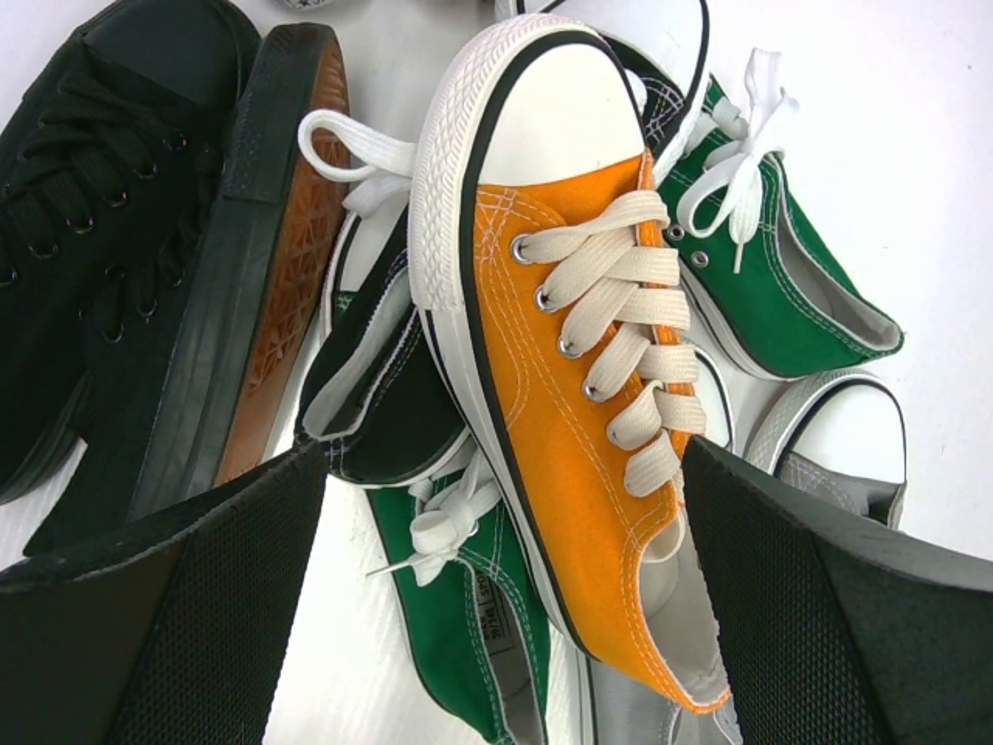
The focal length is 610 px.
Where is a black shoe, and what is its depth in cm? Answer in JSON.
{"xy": [194, 340], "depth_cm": 21.0}
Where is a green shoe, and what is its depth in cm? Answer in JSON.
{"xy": [770, 291], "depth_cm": 28.7}
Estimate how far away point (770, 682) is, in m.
0.098
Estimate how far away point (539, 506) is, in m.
0.216
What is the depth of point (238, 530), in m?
0.102
